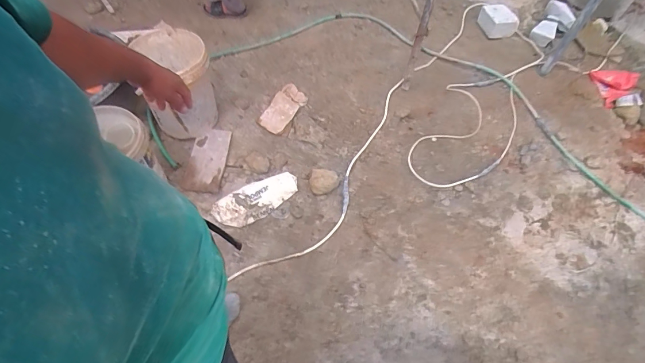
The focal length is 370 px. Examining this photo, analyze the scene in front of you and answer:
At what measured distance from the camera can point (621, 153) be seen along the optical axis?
5.598 feet

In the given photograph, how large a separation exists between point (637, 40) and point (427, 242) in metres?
1.637

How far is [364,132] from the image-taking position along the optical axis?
5.731 ft

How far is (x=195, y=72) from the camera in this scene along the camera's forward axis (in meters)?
1.505

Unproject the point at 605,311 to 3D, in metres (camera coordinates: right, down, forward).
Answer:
(1.005, 0.460, 1.313)

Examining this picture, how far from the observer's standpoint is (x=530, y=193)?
5.279 feet

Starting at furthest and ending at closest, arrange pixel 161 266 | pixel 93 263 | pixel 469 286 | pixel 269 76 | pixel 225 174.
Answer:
pixel 269 76 > pixel 225 174 > pixel 469 286 > pixel 161 266 > pixel 93 263

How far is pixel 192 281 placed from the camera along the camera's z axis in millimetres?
370

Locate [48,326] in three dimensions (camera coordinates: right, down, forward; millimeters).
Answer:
(-147, 78, 199)

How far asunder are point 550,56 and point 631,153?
606mm

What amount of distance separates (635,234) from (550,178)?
36.9 cm

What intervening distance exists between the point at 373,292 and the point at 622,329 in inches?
33.56

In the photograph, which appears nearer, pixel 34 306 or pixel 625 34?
pixel 34 306

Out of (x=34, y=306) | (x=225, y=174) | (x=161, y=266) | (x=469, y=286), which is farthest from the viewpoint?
(x=225, y=174)

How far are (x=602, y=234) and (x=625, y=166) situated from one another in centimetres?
39.9

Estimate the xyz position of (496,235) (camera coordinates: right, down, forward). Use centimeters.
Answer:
(70.9, 21.9, 150.8)

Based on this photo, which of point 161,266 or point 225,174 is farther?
point 225,174

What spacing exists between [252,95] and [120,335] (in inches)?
67.95

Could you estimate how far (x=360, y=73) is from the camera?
77.63 inches

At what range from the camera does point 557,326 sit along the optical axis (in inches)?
51.29

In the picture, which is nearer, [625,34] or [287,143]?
[287,143]

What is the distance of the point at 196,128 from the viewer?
5.342 feet

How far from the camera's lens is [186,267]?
0.352 metres
